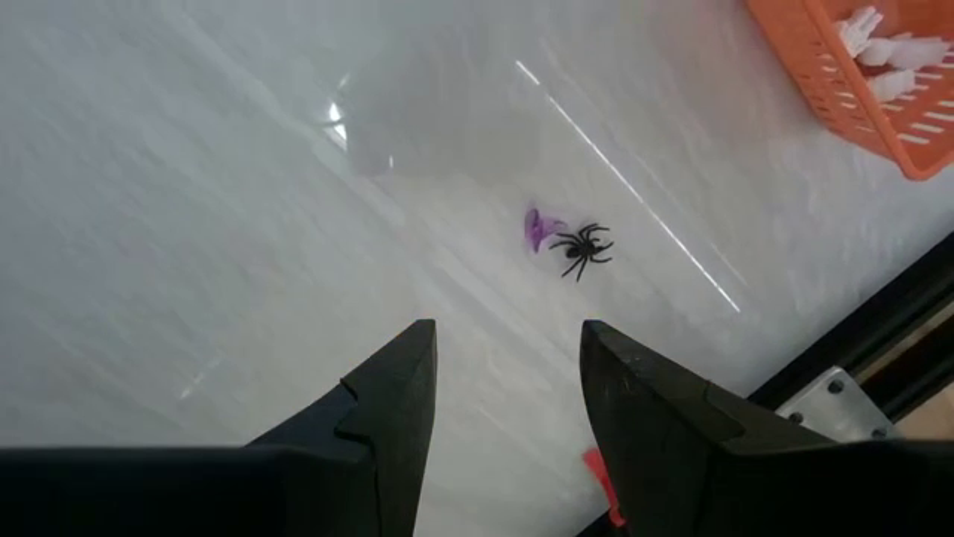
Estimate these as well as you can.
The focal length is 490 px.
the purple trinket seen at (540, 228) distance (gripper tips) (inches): 6.3
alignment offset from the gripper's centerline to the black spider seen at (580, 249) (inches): right 1.9 / down 1.2
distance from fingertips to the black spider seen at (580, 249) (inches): 6.7
